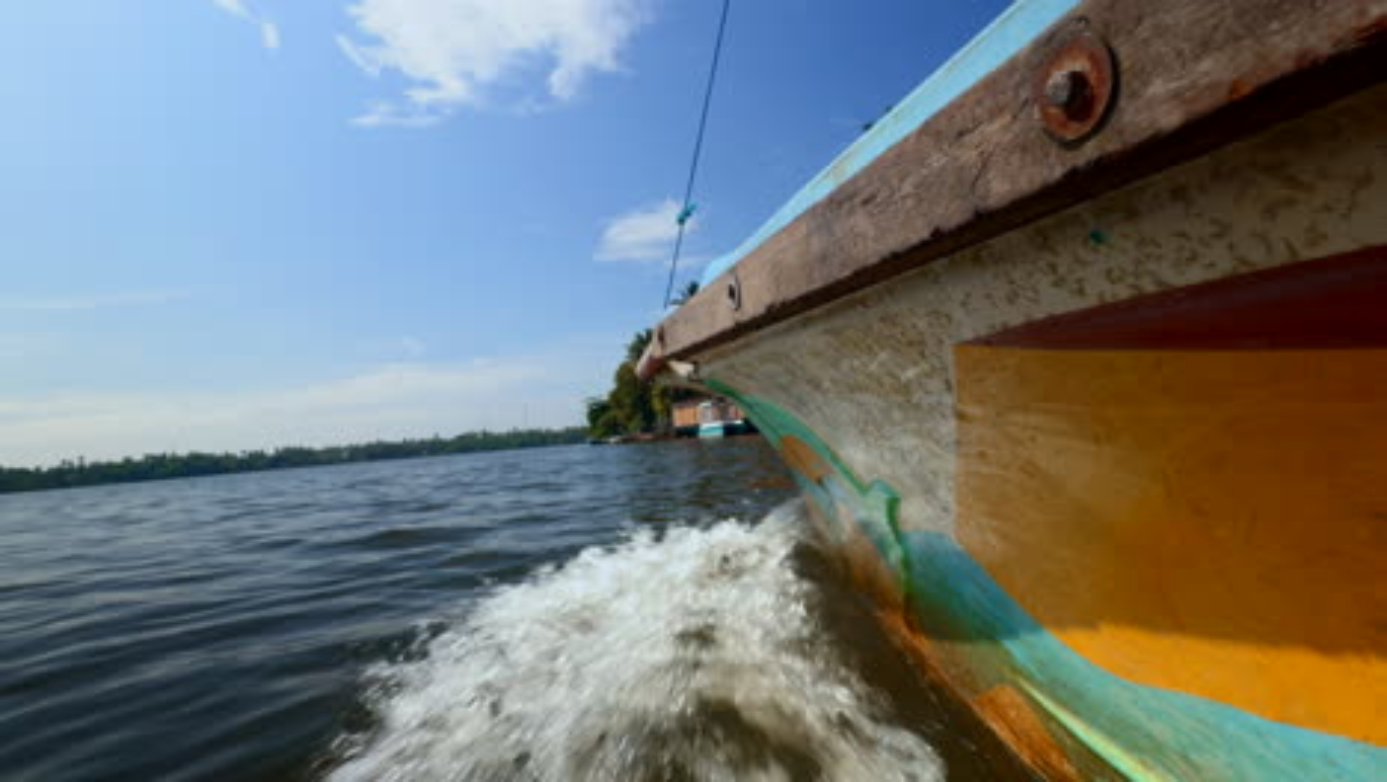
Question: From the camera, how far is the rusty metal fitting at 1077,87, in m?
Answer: The camera is 0.288 meters from the rusty metal fitting at 1077,87.

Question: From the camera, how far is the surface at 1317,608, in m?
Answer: The camera is 0.294 meters from the surface at 1317,608.

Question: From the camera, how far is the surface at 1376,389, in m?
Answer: The camera is 0.289 meters from the surface at 1376,389.

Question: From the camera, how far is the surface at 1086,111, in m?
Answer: The camera is 0.288 meters from the surface at 1086,111.

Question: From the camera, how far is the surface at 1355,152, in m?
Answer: The camera is 0.282 meters from the surface at 1355,152.

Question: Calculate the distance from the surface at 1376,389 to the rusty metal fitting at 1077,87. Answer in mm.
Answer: About 189 millimeters, straight-line.

